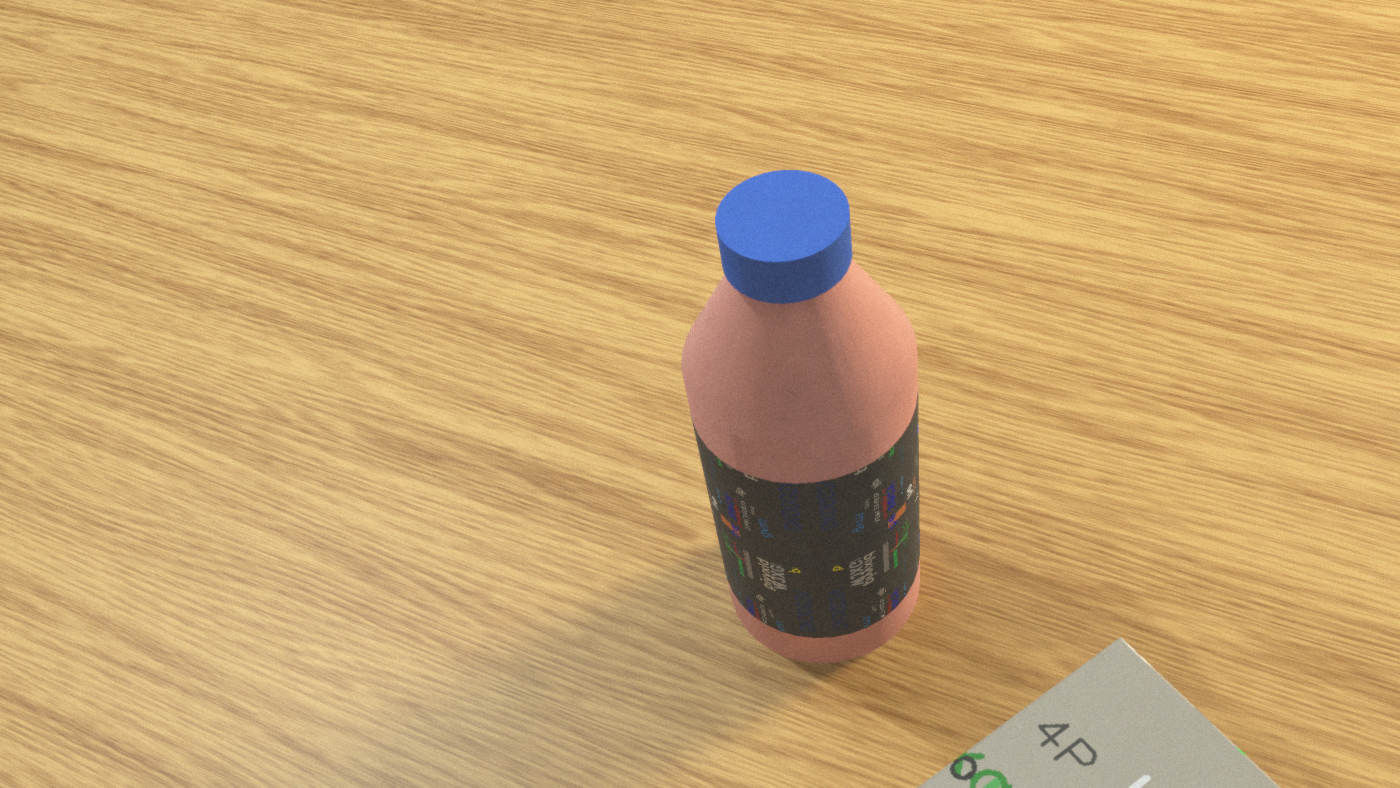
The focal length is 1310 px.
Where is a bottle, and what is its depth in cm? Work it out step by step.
Location: (807, 424)
Edges: (692, 418), (917, 414)
Span in the image = √((917 − 692)² + (418 − 414)²) = 225 px
Real span ≈ 5.5 cm
Depth = focal length × real span ÷ span in the image = 1310 × 5.5 ÷ 225 = 32.0 cm
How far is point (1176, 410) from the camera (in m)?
0.429
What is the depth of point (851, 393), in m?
0.305
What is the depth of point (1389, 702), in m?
0.357
